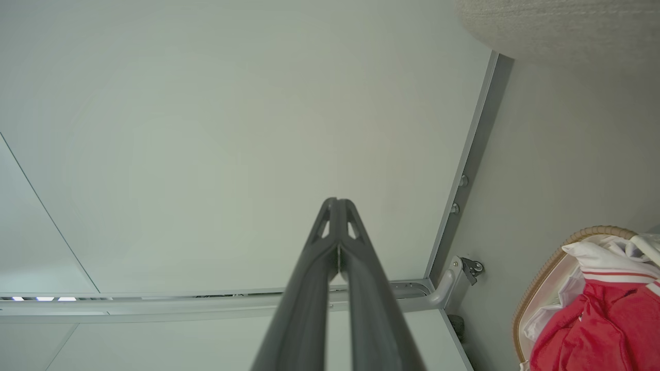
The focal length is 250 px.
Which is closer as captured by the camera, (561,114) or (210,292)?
(561,114)

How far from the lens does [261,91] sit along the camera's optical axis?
1.887 feet

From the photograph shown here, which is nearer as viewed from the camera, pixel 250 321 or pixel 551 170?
pixel 551 170

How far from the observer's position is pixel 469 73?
0.58m

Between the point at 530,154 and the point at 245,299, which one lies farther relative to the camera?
the point at 245,299

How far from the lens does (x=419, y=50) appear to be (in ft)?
1.81

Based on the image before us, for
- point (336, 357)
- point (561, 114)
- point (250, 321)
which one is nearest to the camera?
point (561, 114)

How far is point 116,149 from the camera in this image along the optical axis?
59.9 centimetres

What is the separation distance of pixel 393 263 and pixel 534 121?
0.58 meters

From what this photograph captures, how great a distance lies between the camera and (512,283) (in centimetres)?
60.9

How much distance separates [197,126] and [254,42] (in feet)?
0.78

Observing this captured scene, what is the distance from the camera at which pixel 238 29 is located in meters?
0.51

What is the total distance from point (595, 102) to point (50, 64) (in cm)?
106.3

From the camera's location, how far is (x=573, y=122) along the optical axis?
453mm

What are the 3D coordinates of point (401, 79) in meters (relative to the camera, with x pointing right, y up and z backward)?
(0.169, 0.244, -0.581)

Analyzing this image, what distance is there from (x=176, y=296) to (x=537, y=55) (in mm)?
1072

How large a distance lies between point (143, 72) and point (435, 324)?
3.311 ft

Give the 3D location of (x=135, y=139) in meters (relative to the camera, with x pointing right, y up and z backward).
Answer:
(-0.463, 0.109, -0.591)

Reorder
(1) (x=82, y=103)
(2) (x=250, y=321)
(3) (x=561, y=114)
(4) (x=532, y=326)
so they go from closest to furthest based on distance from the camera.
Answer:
(4) (x=532, y=326), (3) (x=561, y=114), (1) (x=82, y=103), (2) (x=250, y=321)

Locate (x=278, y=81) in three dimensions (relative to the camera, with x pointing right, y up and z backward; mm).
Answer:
(-115, 234, -567)

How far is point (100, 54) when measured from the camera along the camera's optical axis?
1.651 ft

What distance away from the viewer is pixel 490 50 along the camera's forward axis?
1.828 feet

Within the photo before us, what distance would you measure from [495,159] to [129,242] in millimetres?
1070
